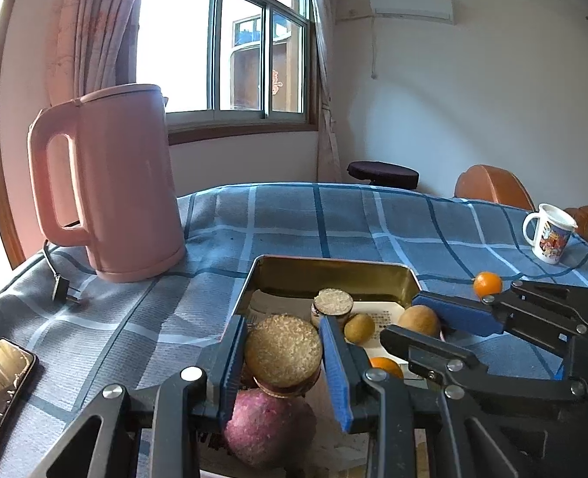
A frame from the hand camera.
### depth of the gold metal tray located at (x=322, y=269)
(Unit: m)
Approx. 0.252 metres.

### how about the small orange fruit located at (x=488, y=283), is it farther than 0.6 metres from the camera
Return a boolean.
False

### What is the depth value of the round brown sesame-topped cake located at (x=283, y=357)? (Unit: m)
Approx. 0.101 metres.

### Quick one: depth of the spot at pixel (x=245, y=90)? (Unit: m)
Approx. 1.565 metres.

### I wonder if the purple fruit located at (x=269, y=427) is further away from the camera than the pink kettle located at (x=112, y=184). Return a boolean.
False

### which is deeper the spot at pixel (x=245, y=83) or the small green-brown fruit located at (x=359, y=327)
The spot at pixel (x=245, y=83).

### How far is the spot at pixel (x=369, y=54) from me, looking through this camera? (Unit: m)
Approx. 2.079 metres.

### Please report how much more distance separates the camera from the spot at pixel (x=453, y=73) than from the spot at pixel (x=109, y=198). (Unit: m)
Approx. 1.536 metres.

